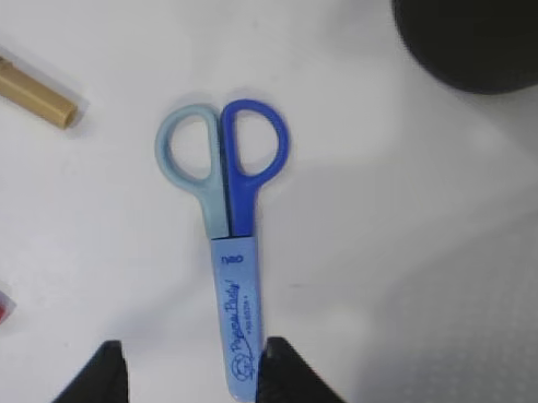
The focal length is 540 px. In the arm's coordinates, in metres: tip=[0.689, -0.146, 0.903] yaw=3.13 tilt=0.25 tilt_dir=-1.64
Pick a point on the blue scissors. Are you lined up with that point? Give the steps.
Blue scissors: pixel (229, 245)
Where the gripper would land: (182, 260)
Error right in the picture ≈ 0.019 m
Error up in the picture ≈ 0.006 m
Picture right, in the arm's axes = (cos(yaw), sin(yaw)) = (cos(3.13), sin(3.13)) = (-1.000, 0.012)
Picture up, in the arm's axes = (-sin(yaw), cos(yaw)) = (-0.012, -1.000)
Move = error right * picture right + error up * picture up = 0.019 * (-1.000, 0.012) + 0.006 * (-0.012, -1.000) = (-0.019, -0.006) m
Goal = tip + move = (0.689, -0.146) + (-0.019, -0.006) = (0.670, -0.152) m
Distance to move = sqrt((-0.019)^2 + (-0.006)^2) = 0.01992 m
Lined up (within 0.02 m)? 0.01992 < 0.02, so yes
